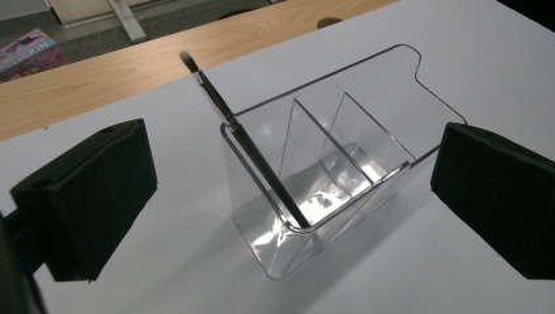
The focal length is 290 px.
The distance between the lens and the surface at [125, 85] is 29.5 centimetres.
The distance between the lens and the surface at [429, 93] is 17.1 centimetres.
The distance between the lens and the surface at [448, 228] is 21.9 centimetres.
